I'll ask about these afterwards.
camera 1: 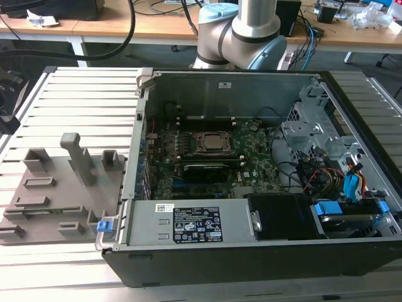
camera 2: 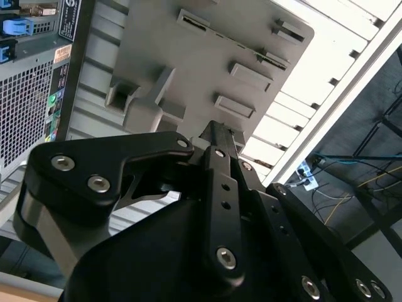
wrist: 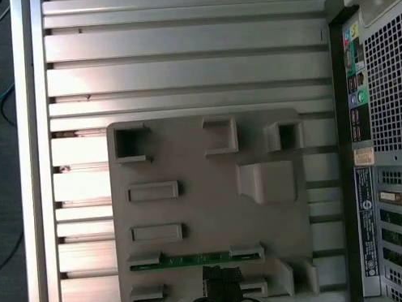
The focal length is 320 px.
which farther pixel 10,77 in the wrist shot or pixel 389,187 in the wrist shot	pixel 10,77 in the wrist shot
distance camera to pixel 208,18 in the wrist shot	37 cm
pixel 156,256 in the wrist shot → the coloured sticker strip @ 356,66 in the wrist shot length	29 cm
